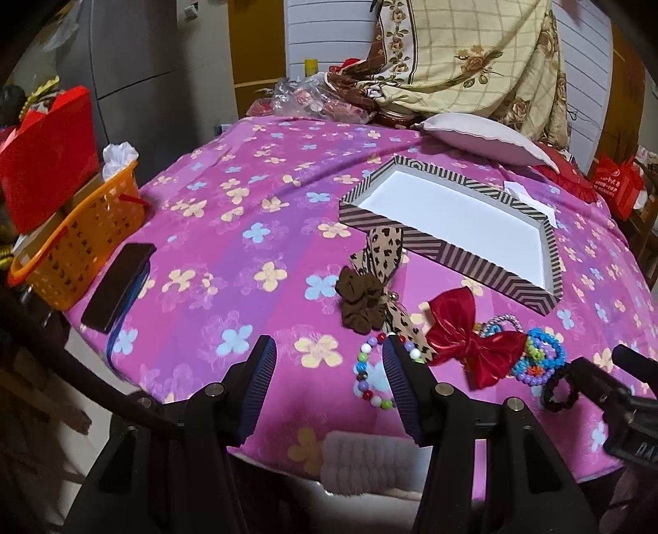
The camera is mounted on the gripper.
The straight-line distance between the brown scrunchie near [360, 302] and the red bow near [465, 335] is 10.8 cm.
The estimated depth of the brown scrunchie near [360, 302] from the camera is 23.3 cm.
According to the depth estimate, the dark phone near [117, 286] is 26.4 cm from the camera.
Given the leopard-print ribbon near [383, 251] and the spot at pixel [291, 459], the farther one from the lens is the leopard-print ribbon near [383, 251].
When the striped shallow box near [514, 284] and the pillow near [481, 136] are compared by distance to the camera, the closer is the striped shallow box.
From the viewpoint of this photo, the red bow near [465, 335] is 21.2 cm away.
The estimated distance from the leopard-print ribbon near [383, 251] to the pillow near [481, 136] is 51.7 cm.
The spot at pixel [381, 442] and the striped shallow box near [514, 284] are 23.8 cm apart.
